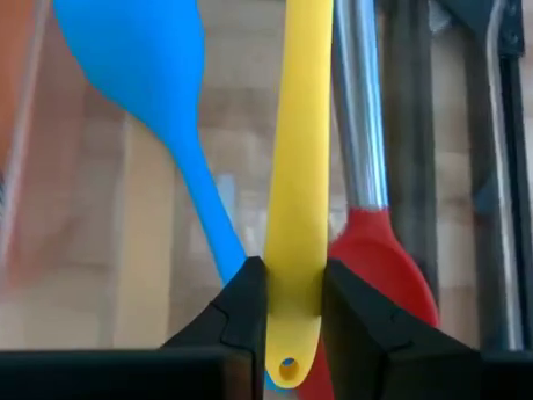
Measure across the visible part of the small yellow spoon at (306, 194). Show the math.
True span ≈ 1.5 cm
Opposite edges: (270, 191), (329, 196)
Apparent span = √((329 - 270)² + (196 - 191)²) = 59 px
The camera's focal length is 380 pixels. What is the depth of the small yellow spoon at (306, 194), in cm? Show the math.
Distance = focal length × true span / apparent span = 380 × 1.5 / 59 = 9.7 cm
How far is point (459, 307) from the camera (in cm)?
21.1
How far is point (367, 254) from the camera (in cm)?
16.7
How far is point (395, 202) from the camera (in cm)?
21.4
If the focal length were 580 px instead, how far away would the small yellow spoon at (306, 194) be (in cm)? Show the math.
Distance = focal length × true span / apparent span = 580 × 1.5 / 59 = 14.7 cm
